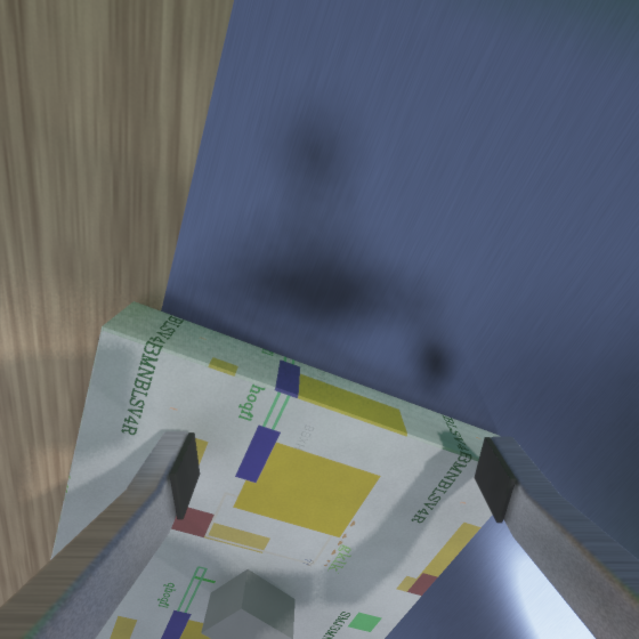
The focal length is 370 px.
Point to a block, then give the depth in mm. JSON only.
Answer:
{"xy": [249, 611], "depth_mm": 141}

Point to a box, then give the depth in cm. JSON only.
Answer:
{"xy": [272, 480], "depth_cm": 13.4}

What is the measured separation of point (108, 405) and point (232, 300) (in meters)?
0.052

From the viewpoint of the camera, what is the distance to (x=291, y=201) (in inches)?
4.59

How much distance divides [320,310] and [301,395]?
3.1cm

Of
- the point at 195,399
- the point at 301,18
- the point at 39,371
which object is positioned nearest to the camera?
the point at 301,18

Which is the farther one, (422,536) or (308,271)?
(422,536)

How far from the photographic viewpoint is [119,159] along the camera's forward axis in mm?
111

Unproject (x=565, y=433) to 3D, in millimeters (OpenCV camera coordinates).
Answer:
(104, 48, 155)

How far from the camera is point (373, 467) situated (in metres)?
0.131

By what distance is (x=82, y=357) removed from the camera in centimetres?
13.8

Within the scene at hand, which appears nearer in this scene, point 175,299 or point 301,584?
point 175,299

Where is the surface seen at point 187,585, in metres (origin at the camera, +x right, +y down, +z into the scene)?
(-0.056, 0.114, 0.157)

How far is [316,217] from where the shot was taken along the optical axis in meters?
0.119

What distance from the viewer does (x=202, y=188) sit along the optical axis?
11.5 cm

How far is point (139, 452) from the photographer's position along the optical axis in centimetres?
12.7

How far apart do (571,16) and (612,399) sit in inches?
5.28

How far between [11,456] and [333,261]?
0.160m

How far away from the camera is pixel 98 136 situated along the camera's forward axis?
10.9 centimetres
